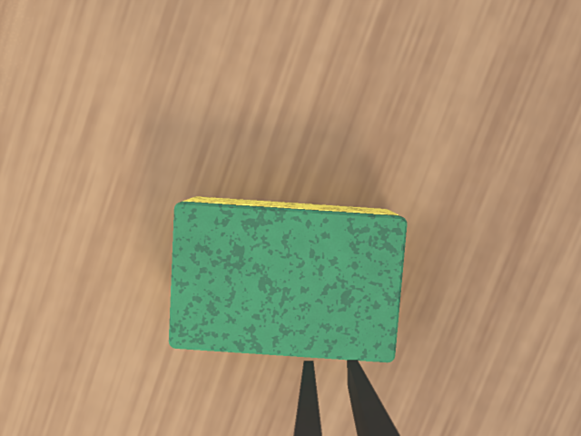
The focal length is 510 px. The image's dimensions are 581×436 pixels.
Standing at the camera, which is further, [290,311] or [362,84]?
[362,84]

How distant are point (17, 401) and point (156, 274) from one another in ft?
0.309

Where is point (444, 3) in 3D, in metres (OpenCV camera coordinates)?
(0.069, -0.096, 0.231)

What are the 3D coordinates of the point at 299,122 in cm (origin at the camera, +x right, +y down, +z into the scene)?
(0.4, -4.4, 23.7)

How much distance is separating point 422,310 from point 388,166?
70 millimetres

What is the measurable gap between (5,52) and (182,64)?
0.080m

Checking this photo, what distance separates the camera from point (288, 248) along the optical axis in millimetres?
207

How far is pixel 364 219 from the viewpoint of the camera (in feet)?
0.675

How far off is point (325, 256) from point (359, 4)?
115 mm

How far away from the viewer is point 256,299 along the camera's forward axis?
0.687 feet

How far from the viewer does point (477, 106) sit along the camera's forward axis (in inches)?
9.28

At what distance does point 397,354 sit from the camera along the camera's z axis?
0.248 metres

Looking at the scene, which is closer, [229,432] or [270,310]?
[270,310]

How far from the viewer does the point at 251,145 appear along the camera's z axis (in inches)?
9.38

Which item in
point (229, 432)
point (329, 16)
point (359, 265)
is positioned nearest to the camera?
point (359, 265)

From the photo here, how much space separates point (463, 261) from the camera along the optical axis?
24.3 centimetres

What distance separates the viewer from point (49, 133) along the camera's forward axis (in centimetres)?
23.8
